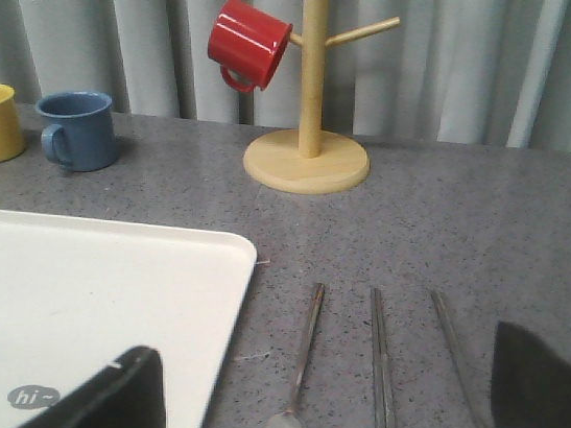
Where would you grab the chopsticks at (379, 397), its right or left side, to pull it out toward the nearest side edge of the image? right
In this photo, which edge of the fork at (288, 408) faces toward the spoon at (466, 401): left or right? right
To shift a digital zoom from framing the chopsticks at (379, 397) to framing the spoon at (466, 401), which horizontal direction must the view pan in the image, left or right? right
